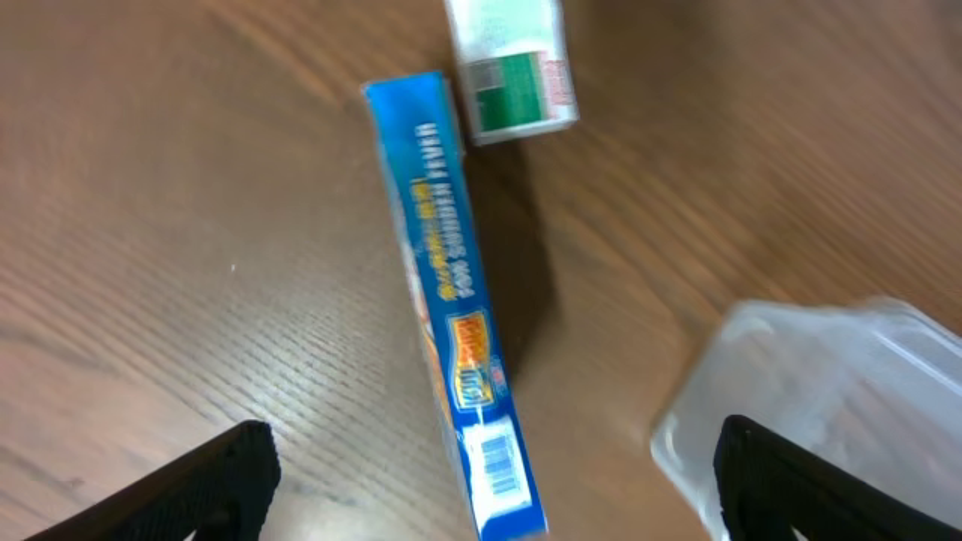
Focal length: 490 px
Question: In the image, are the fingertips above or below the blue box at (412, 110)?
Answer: below

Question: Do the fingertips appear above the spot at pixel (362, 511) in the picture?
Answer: yes

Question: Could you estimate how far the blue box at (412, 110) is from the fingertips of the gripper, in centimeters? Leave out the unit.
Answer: 11.3

